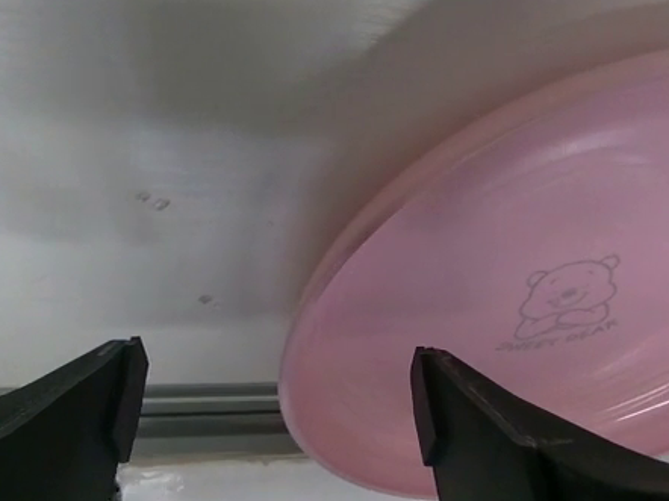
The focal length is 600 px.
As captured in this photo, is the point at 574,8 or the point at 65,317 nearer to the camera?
the point at 574,8

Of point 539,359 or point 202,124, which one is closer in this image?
point 202,124

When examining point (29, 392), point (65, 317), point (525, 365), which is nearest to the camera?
point (29, 392)

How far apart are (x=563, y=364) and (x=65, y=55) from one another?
20.5 cm

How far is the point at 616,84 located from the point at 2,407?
14.8 centimetres

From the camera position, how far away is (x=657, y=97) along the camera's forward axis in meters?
0.157

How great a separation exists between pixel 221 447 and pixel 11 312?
0.351ft

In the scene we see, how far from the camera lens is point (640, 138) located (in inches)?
6.48

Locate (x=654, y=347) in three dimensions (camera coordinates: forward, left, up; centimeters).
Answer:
(24.1, -12.7, -3.9)

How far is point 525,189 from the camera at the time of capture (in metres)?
0.172

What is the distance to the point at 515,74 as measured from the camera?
0.148 metres

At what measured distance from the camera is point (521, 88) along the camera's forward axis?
0.151 m

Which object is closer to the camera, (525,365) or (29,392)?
(29,392)

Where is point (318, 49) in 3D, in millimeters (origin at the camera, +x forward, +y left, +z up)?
(135, 4, 45)

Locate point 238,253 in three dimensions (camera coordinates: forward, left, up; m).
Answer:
(0.173, 0.028, -0.001)

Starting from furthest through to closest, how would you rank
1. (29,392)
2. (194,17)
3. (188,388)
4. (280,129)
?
1. (188,388)
2. (280,129)
3. (194,17)
4. (29,392)

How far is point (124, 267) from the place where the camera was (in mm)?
168

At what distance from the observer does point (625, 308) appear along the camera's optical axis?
0.219 metres

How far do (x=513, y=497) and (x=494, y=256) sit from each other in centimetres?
11.3

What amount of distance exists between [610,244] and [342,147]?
0.314 feet

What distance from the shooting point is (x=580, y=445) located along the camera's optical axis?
0.085 meters

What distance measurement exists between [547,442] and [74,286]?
5.42 inches

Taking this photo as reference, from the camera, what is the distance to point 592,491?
0.063 meters
